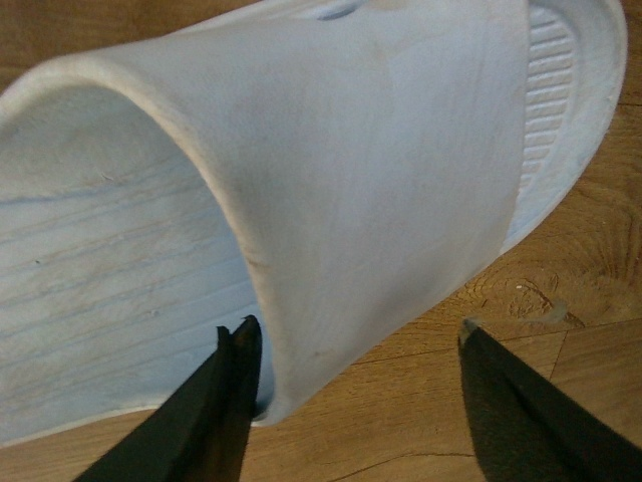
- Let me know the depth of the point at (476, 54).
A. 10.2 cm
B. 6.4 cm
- A.
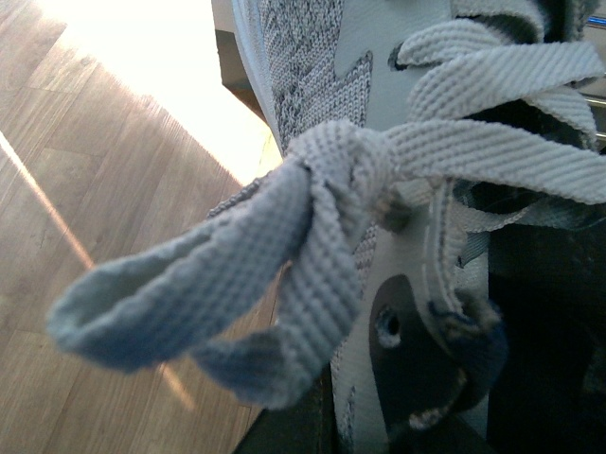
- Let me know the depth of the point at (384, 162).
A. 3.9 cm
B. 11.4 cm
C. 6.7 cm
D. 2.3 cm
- C.
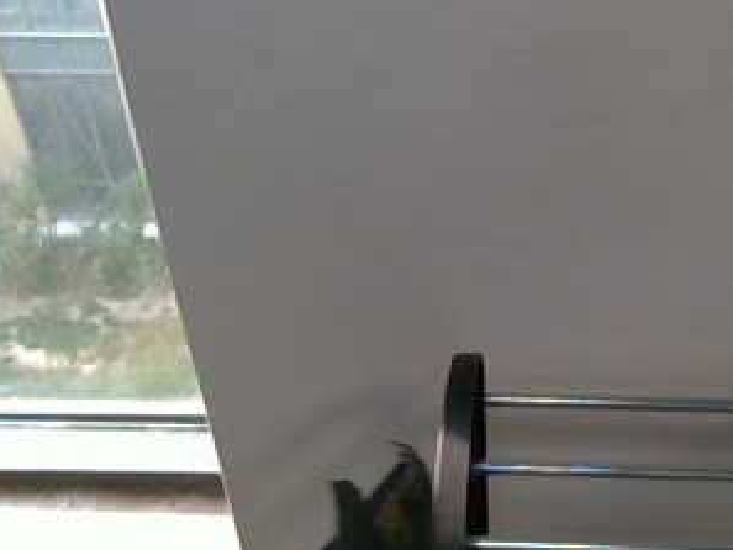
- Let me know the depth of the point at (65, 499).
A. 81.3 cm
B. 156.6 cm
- B.
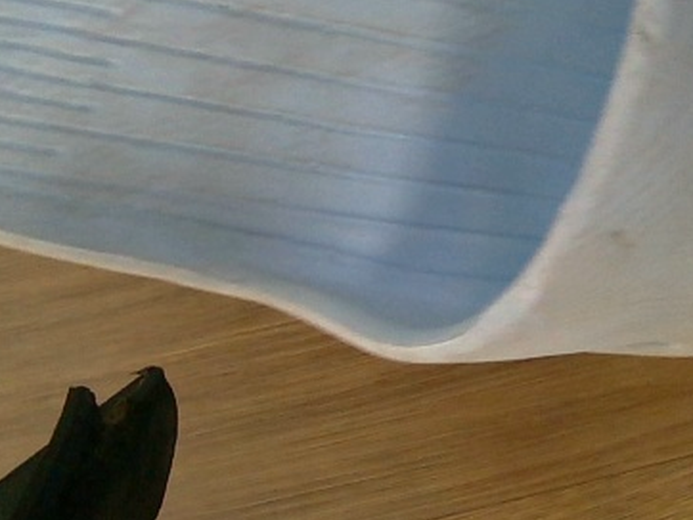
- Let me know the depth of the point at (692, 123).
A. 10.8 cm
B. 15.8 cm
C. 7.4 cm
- A.
